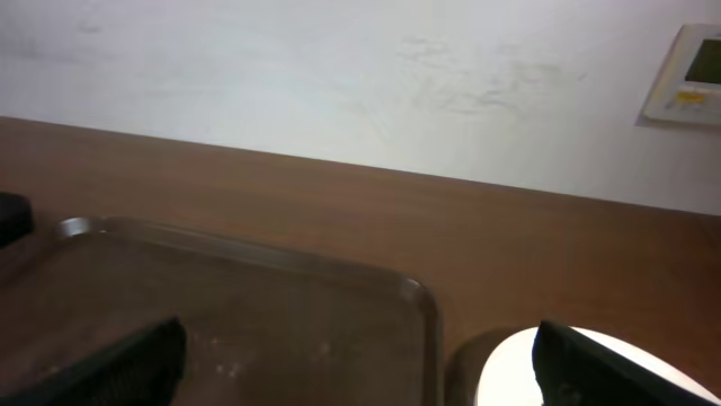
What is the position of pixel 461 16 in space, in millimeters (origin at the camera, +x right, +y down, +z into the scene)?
(146, -260, 510)

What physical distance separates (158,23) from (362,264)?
0.50m

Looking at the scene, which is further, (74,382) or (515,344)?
(515,344)

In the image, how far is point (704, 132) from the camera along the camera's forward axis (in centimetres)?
53.8

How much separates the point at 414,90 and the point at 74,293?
48.9 centimetres

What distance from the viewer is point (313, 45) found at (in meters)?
0.56

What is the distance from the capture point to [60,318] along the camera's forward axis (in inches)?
11.61

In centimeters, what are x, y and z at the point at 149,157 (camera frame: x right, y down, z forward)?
(-33.7, -7.2, 58.9)

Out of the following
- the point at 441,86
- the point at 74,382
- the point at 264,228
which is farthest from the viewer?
the point at 441,86

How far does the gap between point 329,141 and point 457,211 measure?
0.809 ft

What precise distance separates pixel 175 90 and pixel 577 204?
69.2cm

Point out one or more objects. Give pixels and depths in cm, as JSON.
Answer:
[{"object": "wall panel", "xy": [684, 74], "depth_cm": 49.9}]

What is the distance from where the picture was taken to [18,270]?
339 millimetres

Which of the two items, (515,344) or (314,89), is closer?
(515,344)

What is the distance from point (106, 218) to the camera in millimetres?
404

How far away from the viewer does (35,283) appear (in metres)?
0.33

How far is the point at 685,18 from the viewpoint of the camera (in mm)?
477

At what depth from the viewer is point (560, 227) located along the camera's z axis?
514 mm
